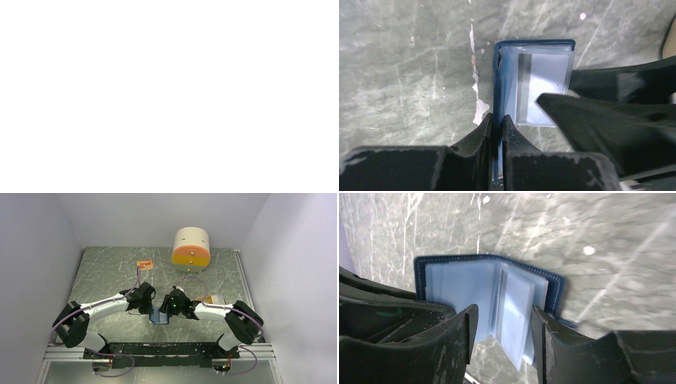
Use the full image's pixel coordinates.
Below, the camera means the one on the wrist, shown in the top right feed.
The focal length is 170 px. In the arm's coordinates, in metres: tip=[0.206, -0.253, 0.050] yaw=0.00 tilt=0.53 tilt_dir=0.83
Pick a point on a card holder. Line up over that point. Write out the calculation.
Card holder: at (534, 43)
Going straight down, the gripper lands at: (486, 93)
Gap right in the image ~ 0.049 m
Gap up in the image ~ 0.051 m
Image right, in the arm's axes = (cos(yaw), sin(yaw)) = (cos(0.00), sin(0.00)) = (1.000, 0.000)
Image up, in the arm's axes = (-sin(yaw), cos(yaw)) = (0.000, 1.000)
Move = gap right * image right + gap up * image up = 0.049 * (1.000, 0.000) + 0.051 * (0.000, 1.000) = (0.049, 0.051) m
Target = tip + move = (0.206, -0.253) + (0.049, 0.051) = (0.255, -0.202) m
Length of the move = sqrt(0.049**2 + 0.051**2) = 0.071 m
Lined up already (within 0.02 m)? 0.071 >= 0.02, so no
